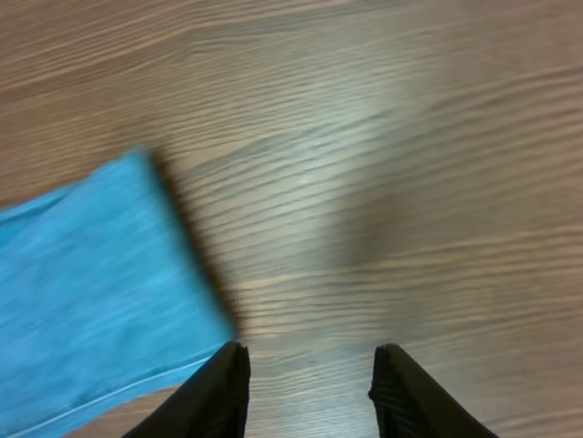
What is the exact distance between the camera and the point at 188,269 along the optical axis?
35.7cm

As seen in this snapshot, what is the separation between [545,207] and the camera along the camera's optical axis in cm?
31.9

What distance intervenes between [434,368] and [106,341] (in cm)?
29.4

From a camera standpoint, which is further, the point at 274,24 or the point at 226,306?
the point at 226,306

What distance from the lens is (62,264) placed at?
0.368 m

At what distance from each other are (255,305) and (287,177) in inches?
4.66

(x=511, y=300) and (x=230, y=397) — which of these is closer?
(x=230, y=397)

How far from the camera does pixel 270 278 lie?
360mm

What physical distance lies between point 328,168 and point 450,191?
0.338 ft

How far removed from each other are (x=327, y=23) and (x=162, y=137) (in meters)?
0.170

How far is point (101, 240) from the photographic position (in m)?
0.360

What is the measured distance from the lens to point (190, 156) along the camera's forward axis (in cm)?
35.6

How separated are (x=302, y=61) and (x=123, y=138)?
0.561ft

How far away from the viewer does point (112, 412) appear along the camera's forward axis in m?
0.400

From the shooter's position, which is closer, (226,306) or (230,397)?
(230,397)

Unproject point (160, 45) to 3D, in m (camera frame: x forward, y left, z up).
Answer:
(0.348, 0.111, 0.148)

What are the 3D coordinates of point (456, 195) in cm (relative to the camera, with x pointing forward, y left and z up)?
(32.8, -13.7, 1.9)

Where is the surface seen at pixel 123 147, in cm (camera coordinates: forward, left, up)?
(36.4, 14.8, 6.4)

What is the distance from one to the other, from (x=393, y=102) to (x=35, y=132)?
32.0cm

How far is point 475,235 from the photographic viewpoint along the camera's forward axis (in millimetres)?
330

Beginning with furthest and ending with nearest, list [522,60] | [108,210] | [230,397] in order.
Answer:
[108,210]
[522,60]
[230,397]

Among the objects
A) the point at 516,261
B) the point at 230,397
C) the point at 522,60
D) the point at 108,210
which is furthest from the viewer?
the point at 108,210

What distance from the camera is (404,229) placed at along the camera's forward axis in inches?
13.31
